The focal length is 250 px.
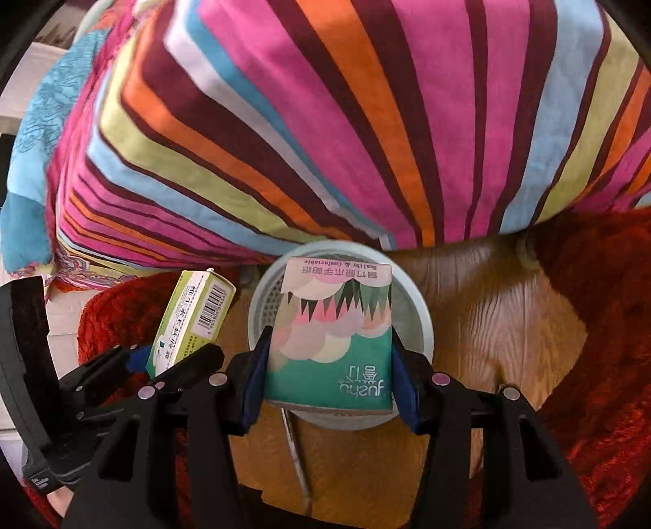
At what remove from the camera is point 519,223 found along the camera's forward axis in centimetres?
20.3

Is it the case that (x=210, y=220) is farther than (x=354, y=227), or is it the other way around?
(x=354, y=227)

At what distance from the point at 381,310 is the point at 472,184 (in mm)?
118

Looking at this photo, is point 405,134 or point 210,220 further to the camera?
point 210,220

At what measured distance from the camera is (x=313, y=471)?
52.5 cm

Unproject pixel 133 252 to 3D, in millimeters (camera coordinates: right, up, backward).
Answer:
(-271, 21, -266)

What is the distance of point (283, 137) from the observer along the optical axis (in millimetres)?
112

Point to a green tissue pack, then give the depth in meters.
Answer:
[331,337], 0.095 meters

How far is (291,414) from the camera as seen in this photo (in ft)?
1.846

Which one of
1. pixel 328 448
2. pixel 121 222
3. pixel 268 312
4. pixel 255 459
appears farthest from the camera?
pixel 255 459

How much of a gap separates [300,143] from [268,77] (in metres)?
0.044

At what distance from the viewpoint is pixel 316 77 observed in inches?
3.03

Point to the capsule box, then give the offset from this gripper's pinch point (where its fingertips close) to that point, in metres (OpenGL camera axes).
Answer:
(191, 313), offset (-0.084, 0.009, -0.003)

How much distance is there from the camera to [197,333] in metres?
0.132

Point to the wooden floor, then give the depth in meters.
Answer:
[480,304], 0.408 meters

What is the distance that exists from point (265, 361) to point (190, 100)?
0.119 meters

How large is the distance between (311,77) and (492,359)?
1.698ft

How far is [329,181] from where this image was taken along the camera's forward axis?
152mm

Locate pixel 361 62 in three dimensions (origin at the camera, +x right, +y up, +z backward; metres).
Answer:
(0.012, 0.077, -0.070)

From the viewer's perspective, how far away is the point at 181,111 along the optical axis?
85mm
